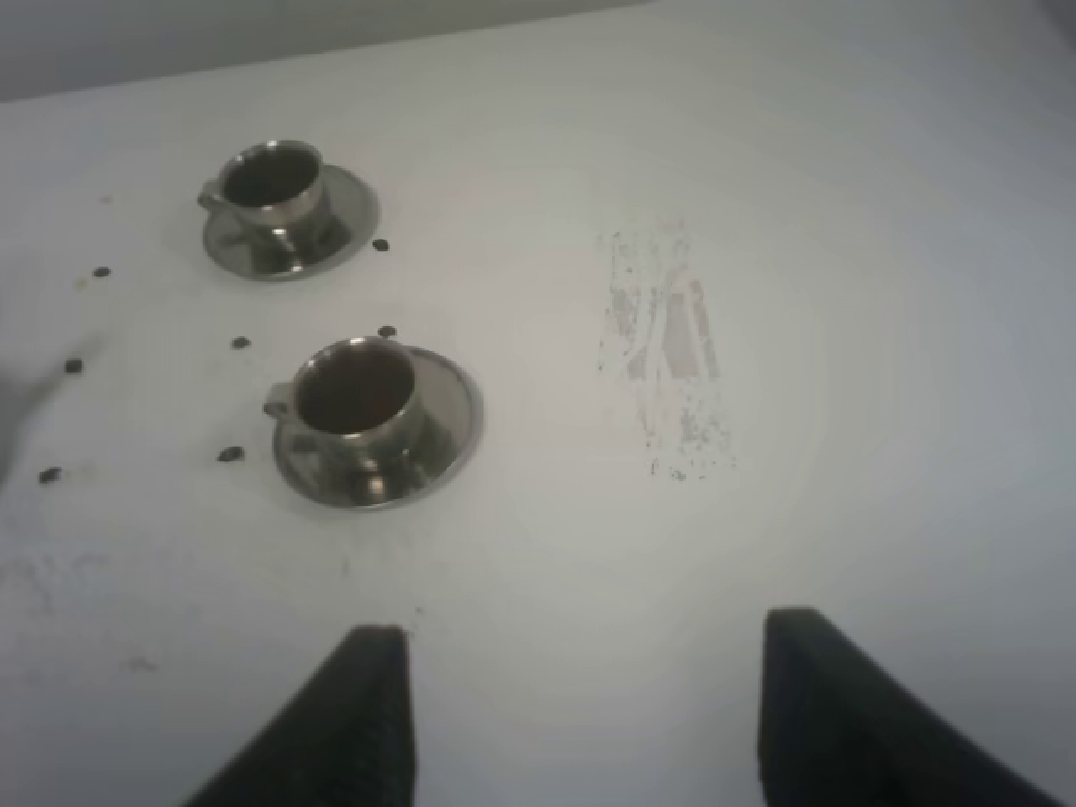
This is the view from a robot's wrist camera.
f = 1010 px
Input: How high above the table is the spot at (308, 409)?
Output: 1.4 in
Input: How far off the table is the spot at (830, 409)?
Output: 0.0 in
